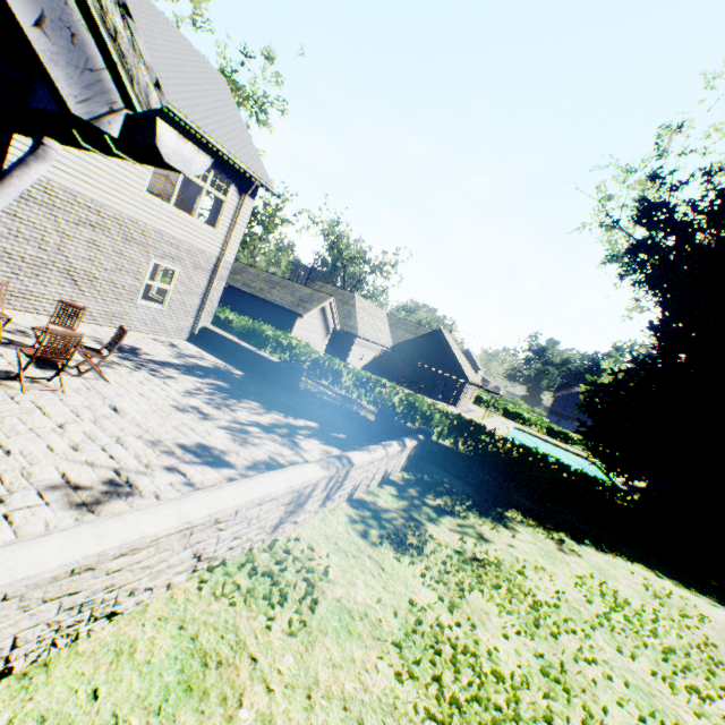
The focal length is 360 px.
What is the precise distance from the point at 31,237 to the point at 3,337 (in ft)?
11.0

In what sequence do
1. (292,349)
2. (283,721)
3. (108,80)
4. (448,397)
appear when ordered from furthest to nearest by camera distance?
(448,397) → (292,349) → (283,721) → (108,80)

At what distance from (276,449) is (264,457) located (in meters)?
0.60

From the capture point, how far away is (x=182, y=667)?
110 inches

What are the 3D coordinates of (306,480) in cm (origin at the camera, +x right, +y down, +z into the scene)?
(-76, 160, 489)

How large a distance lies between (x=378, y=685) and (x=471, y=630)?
6.09 ft

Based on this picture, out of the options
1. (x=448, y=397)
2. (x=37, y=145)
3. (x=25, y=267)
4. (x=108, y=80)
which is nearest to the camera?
(x=108, y=80)

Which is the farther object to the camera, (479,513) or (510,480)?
(510,480)

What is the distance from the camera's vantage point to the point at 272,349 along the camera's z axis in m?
25.5

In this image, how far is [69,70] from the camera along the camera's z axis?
130cm

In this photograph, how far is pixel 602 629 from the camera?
19.3ft

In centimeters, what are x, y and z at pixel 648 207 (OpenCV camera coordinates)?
(1344, -726, 1703)

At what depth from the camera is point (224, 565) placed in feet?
12.8

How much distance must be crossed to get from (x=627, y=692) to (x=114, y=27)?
7674 mm

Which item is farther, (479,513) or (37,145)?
(479,513)

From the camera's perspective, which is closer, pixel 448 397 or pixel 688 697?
pixel 688 697

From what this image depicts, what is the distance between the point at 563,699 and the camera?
13.5ft

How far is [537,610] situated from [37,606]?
624cm

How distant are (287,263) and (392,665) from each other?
78.6 m

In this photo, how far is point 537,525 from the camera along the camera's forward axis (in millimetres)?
9672

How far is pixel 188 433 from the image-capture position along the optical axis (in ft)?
21.8

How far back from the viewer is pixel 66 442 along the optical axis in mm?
4945

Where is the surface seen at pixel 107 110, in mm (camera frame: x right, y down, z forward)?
(-1005, -992, 1427)
